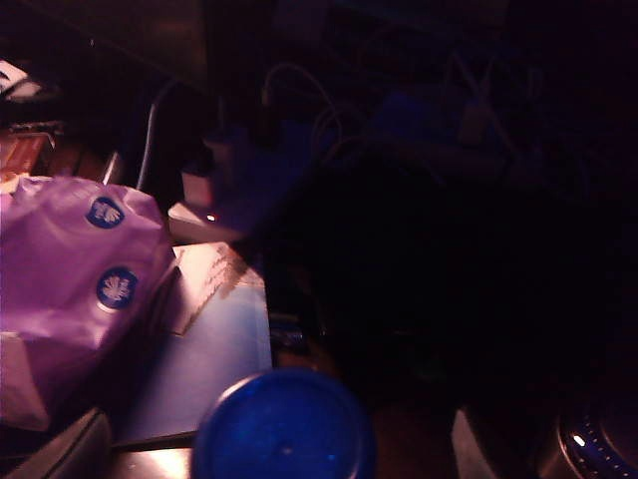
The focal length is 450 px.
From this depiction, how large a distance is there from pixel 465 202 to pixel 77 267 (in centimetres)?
36.4

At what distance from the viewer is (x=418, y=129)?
21.02 inches

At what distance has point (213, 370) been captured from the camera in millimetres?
277

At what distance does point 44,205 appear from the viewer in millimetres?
258

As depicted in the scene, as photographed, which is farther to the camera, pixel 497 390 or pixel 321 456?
pixel 497 390

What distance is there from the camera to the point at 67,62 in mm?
584

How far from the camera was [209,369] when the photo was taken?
27.8 cm

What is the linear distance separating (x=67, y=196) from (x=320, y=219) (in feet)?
0.702

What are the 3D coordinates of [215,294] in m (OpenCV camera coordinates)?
(-0.077, 0.040, 0.319)

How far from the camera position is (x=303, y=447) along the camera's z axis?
94 mm

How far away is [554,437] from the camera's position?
20.7 cm

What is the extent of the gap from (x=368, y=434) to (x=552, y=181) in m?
0.463

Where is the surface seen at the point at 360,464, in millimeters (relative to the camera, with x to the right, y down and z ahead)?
(7, 45, 91)

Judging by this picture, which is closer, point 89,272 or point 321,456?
point 321,456

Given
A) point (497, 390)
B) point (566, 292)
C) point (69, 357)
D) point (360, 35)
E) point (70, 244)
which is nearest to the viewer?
point (69, 357)

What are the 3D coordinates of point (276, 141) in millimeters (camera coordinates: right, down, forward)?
(-52, -106, 494)

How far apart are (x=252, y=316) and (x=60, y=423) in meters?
0.123

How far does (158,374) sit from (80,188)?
12.4 cm

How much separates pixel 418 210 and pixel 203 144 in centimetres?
21.4

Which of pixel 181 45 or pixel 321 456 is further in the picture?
pixel 181 45

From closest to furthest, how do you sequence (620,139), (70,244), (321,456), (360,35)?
(321,456) → (70,244) → (620,139) → (360,35)

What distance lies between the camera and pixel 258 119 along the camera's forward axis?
1.551 feet

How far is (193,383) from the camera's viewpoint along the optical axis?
27.0 cm
